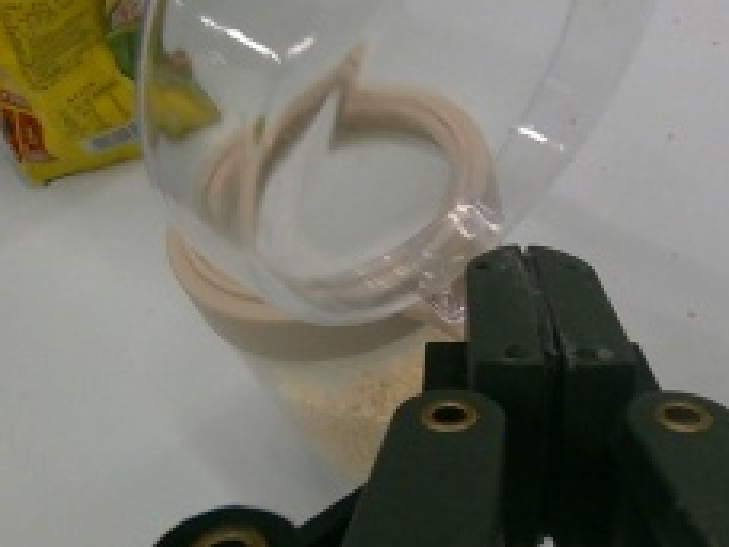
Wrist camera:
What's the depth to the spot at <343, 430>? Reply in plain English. 180 millimetres or so.
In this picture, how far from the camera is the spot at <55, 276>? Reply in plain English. It's about 330 millimetres away.
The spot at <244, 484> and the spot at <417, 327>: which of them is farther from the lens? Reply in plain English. Farther: the spot at <244, 484>
